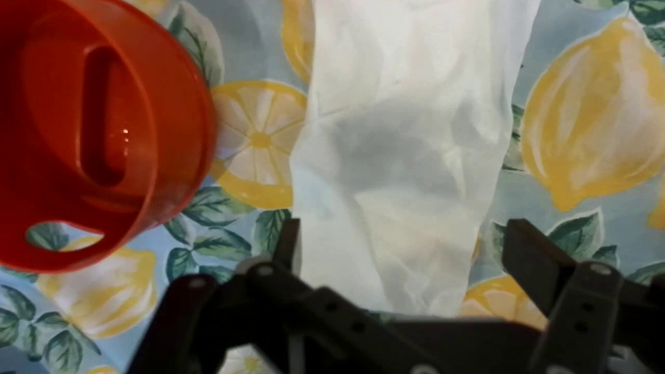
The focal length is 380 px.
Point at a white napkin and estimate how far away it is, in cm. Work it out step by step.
Position in the image: (398, 154)
Opposite edges: (302, 132), (501, 161)
Apparent span = √((501 − 302)² + (161 − 132)²) = 201 px
Actual span ≈ 9.9 cm
Depth = focal length × actual span / apparent span = 380 × 9.9 / 201 = 18.7 cm
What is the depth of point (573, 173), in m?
0.20
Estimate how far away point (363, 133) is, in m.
0.20
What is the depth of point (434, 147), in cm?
19.8
